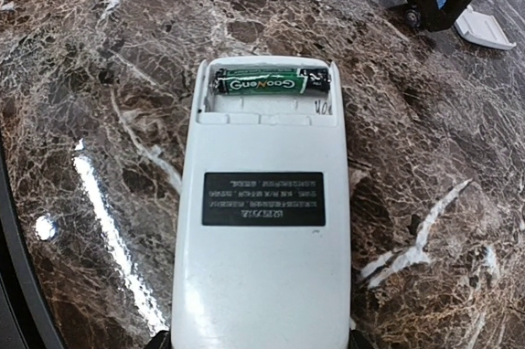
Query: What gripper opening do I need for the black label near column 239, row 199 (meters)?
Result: 0.017
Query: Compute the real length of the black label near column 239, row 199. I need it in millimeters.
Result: 37
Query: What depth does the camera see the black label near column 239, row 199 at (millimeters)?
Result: 95
